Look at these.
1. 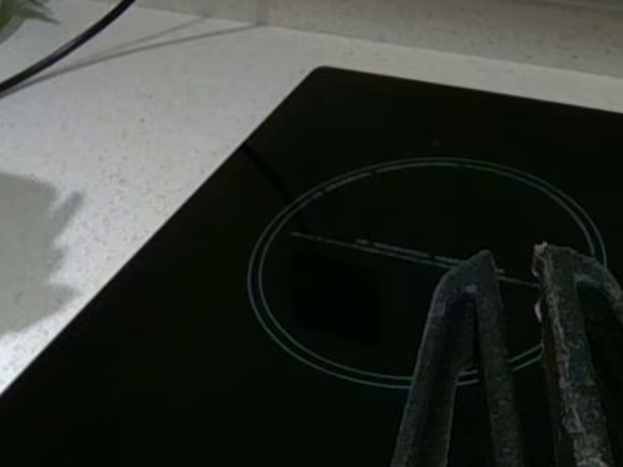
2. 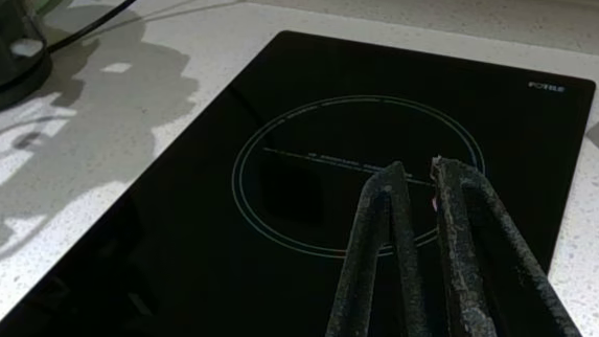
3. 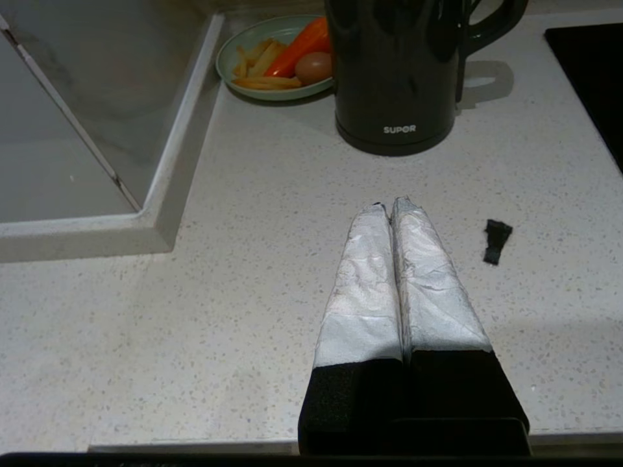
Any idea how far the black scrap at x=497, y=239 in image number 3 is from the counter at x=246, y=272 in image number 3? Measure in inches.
9.4 inches
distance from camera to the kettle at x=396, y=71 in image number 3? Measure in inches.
15.7 inches
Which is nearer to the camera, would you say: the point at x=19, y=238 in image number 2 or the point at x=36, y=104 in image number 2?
the point at x=19, y=238 in image number 2
